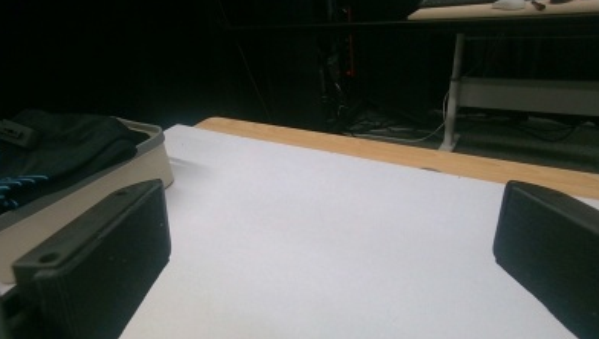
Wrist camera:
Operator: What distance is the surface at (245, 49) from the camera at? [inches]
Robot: 65.1
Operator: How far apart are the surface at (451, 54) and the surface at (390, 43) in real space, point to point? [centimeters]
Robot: 35.6
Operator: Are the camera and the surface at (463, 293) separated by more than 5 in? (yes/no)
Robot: yes
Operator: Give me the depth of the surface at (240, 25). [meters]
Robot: 1.605
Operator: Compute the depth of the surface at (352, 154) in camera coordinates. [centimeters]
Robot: 58.2
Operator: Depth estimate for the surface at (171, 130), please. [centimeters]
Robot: 75.4
